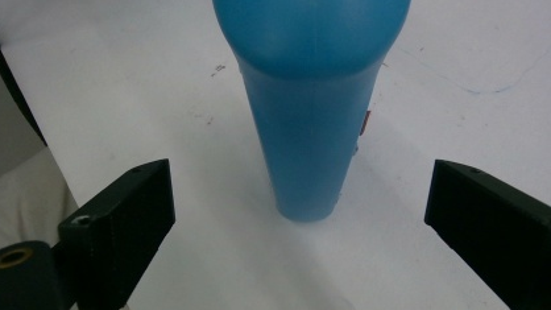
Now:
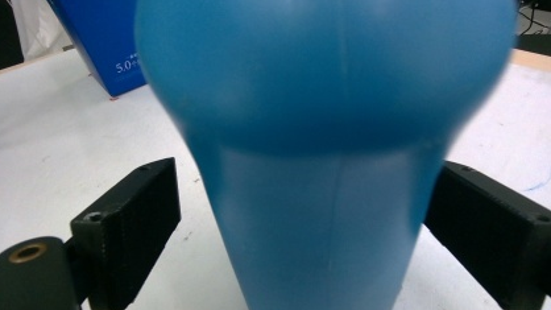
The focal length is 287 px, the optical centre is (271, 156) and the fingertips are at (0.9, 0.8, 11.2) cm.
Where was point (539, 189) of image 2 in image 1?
[505, 91]
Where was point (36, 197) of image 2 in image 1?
[76, 87]
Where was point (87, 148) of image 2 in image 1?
[108, 41]
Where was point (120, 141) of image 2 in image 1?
[138, 35]
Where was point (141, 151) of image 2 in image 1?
[159, 46]
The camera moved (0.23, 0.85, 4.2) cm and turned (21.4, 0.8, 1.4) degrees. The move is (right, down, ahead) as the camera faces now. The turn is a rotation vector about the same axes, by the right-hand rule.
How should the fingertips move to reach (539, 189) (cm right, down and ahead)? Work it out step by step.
In image 1: (505, 91)
Lens distortion: small
Corrected for the turn = (505, 91) rotated by (-21.4, -0.8, -1.4) degrees = (494, 194)
Shift in x = 494 − 539 = -45 px
Pixels from centre = 494 − 271 = 223 px
Depth = (focal length × move right − pixels from centre × move ahead) / shift = (287 × 0.23 − 223 × 4.2) / (-45) = (66.01 − 936.6) / (-45) = -870.59 / (-45) = 19.3 cm
Right of the camera ≈ 18.2 cm
Down from the camera ≈ 2.2 cm
From the fingertips = (right, down, depth) − fingertips = (18.2, 2.2, 19.3) − (0.9, 0.8, 11.2) = (17.3, 1.4, 8.1) cm
If I closed now, would that point be between the fingertips? no
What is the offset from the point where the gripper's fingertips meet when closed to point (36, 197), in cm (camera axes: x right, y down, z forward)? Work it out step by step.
In image 1: (76, 87)
Lens distortion: small
Corrected for the turn = (76, 87) rotated by (-21.4, -0.8, -1.4) degrees = (73, 200)
Shift in x = 73 − 36 = 37 px
Pixels from centre = 73 − 271 = -198 px
Depth = (focal length × move right − pixels from centre × move ahead) / shift = (287 × 0.23 − (-198) × 4.2) / 37 = (66.01 − (-831.6)) / 37 = 897.61 / 37 = 24.3 cm
Right of the camera ≈ -20.2 cm
Down from the camera ≈ 3.5 cm
From the fingertips = (right, down, depth) − fingertips = (-20.2, 3.5, 24.3) − (0.9, 0.8, 11.2) = (-21.1, 2.7, 13.1) cm
If I closed now, would that point be between the fingertips? no
